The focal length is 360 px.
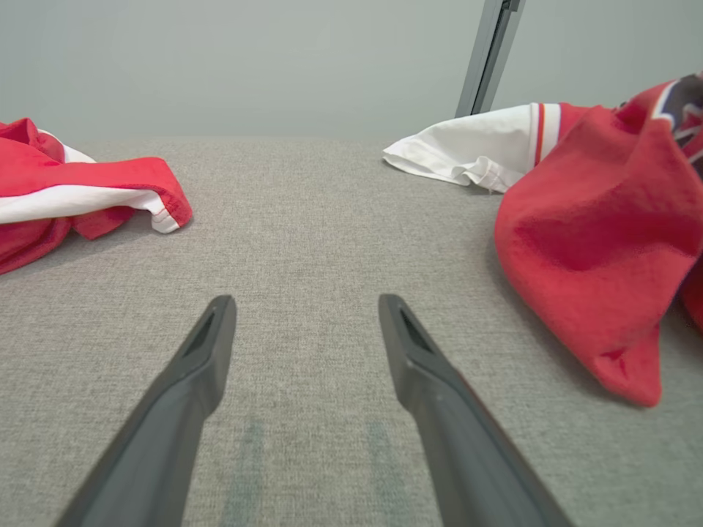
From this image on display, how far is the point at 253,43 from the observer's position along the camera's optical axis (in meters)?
0.581

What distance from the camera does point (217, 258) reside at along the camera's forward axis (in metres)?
0.205

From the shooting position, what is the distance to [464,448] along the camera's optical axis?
0.063 meters

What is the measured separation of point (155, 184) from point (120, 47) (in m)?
0.535

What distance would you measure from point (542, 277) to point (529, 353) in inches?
1.42

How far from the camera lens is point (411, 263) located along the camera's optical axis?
0.702 feet

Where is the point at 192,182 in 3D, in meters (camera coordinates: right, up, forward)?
(-0.127, 0.065, 0.278)

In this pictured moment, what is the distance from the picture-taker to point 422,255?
0.221m

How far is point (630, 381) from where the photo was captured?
0.512 ft

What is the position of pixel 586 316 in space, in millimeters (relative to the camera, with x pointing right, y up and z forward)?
(101, -23, 161)

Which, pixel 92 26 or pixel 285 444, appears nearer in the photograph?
pixel 285 444

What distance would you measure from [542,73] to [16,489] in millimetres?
840

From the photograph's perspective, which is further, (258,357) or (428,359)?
(258,357)

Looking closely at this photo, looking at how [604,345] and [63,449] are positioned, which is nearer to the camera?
[63,449]

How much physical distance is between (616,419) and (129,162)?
11.87 inches

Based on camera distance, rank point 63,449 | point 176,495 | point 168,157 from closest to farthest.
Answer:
point 176,495 → point 63,449 → point 168,157

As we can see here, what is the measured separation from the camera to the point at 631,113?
176mm

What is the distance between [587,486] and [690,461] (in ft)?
0.158

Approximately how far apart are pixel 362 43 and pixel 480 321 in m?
0.576

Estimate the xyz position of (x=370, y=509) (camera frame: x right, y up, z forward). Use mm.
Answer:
(7, -86, 120)

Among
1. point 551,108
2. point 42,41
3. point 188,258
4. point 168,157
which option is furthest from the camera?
point 42,41

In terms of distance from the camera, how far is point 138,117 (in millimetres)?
620

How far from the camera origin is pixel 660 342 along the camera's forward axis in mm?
184
